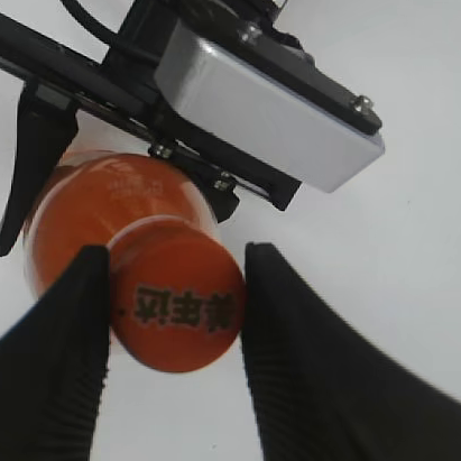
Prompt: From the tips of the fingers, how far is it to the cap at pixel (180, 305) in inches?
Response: The gap from the gripper tips to the cap at pixel (180, 305) is around 0.5 in.

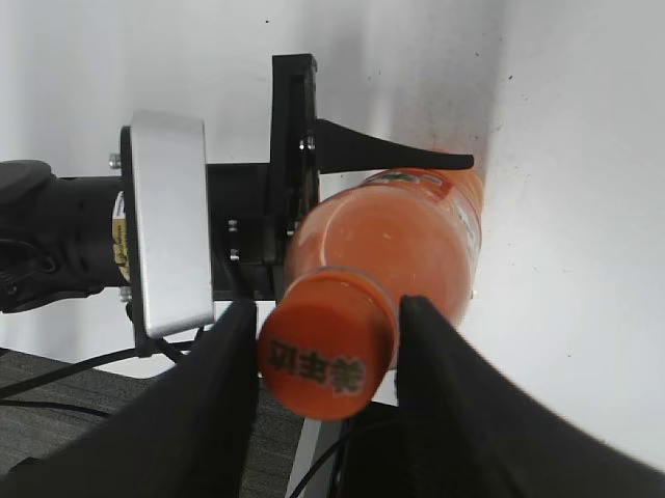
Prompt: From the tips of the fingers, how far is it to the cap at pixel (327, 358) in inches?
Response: The gap from the gripper tips to the cap at pixel (327, 358) is around 0.6 in.

